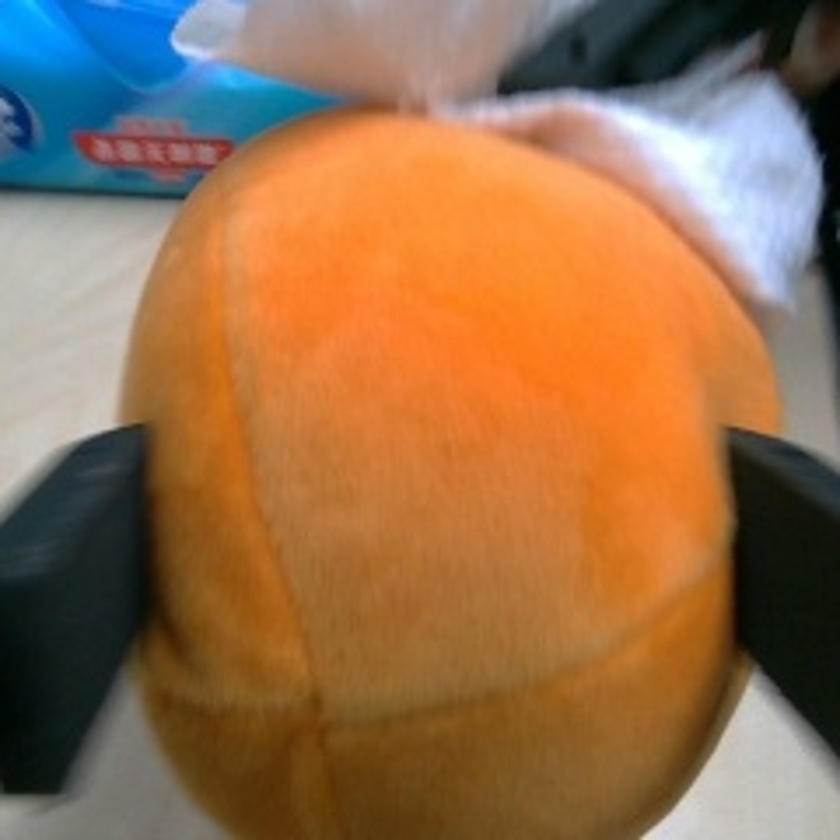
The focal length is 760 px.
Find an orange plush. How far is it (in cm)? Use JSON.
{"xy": [449, 362], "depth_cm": 7.7}
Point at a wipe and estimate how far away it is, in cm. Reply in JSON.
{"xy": [698, 138], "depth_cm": 12.0}
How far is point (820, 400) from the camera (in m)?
0.246
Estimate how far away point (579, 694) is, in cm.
7.3
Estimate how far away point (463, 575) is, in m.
0.073
